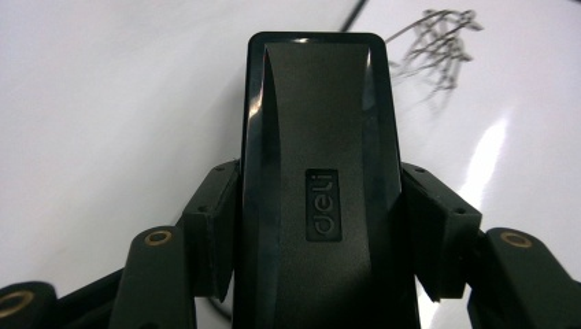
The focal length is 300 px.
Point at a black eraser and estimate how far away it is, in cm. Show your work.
Location: (321, 185)
Edges: (241, 180), (399, 180)
Size in the image = 399 − 241 = 158 px
True size ≈ 4.2 cm
Depth = focal length × true size ÷ size in the image = 300 × 4.2 ÷ 158 = 8.0 cm
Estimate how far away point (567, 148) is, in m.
0.122
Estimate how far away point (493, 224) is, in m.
0.113
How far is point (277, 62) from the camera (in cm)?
9.1
